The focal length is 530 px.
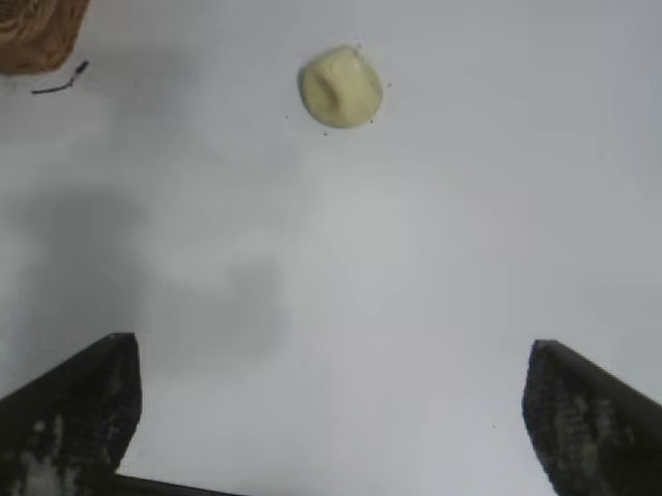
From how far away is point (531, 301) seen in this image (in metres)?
0.366

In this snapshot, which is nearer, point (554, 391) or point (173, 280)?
point (554, 391)

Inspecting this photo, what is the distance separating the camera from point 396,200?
38.5 cm

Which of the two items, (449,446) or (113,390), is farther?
(449,446)

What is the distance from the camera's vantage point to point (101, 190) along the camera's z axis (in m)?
0.389

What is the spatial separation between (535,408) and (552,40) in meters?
0.379

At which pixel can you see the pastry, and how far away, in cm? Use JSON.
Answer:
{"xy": [340, 88], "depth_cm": 38.2}

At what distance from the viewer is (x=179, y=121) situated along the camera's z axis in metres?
0.402

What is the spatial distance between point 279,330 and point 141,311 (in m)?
0.097

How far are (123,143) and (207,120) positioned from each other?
0.209ft

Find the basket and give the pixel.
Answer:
(36, 30)

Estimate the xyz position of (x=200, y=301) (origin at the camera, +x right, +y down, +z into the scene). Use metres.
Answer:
(-0.093, 0.045, 0.368)

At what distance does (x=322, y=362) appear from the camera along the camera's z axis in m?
0.357

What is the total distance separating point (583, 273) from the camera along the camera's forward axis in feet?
1.214

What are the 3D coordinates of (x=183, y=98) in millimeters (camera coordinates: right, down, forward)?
(-115, -105, 407)

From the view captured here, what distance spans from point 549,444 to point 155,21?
0.424m

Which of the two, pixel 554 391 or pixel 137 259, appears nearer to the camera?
pixel 554 391

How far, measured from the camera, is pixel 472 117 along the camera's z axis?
0.402 m

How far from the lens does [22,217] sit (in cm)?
38.4
